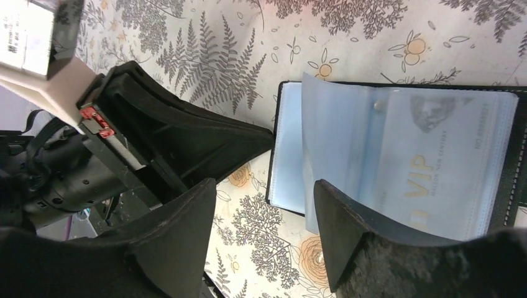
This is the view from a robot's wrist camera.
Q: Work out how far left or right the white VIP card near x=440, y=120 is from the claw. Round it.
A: 11 centimetres to the right
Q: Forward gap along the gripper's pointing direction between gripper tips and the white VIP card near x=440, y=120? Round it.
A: around 4 centimetres
